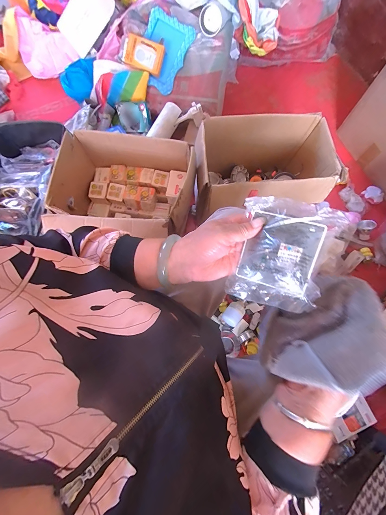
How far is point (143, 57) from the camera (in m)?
0.820
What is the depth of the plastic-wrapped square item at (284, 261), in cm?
27.4
